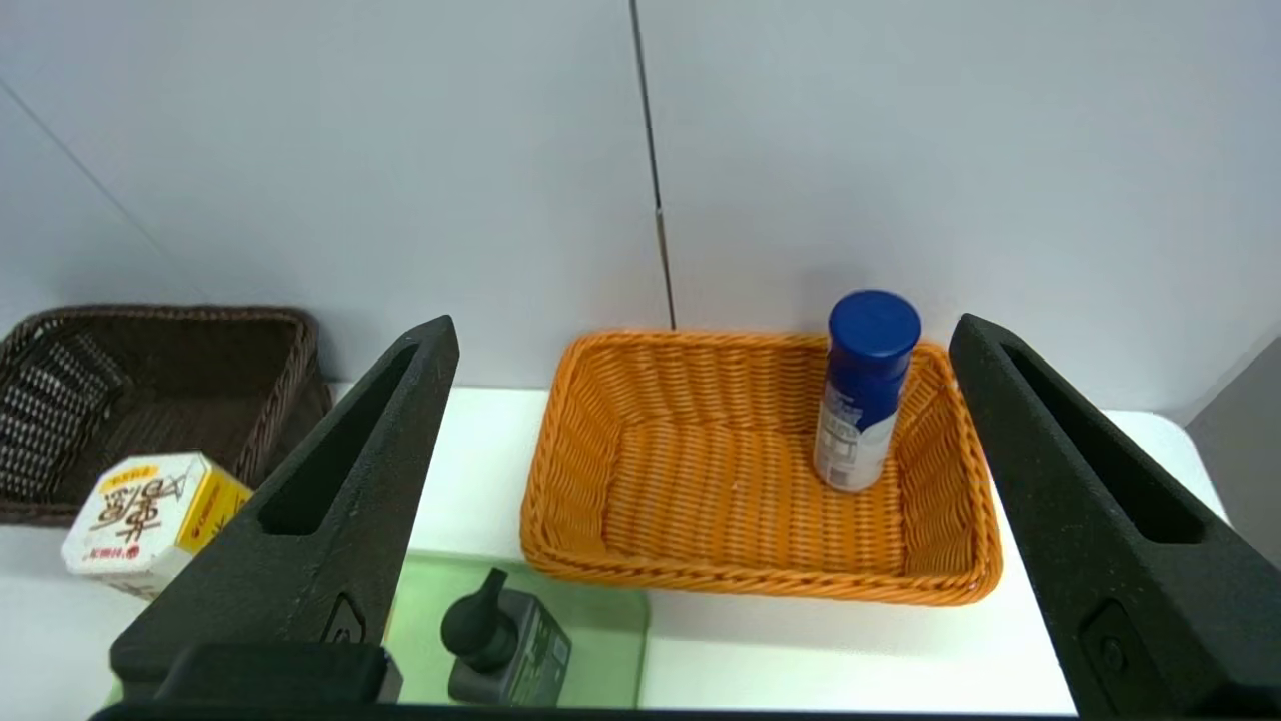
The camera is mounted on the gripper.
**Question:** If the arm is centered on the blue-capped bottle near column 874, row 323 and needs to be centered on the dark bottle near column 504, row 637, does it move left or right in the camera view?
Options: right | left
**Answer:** left

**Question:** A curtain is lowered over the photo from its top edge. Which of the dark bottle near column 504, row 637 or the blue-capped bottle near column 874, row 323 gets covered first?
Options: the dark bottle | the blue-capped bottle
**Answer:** the blue-capped bottle

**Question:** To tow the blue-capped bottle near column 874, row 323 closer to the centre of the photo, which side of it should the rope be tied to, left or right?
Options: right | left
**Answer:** left

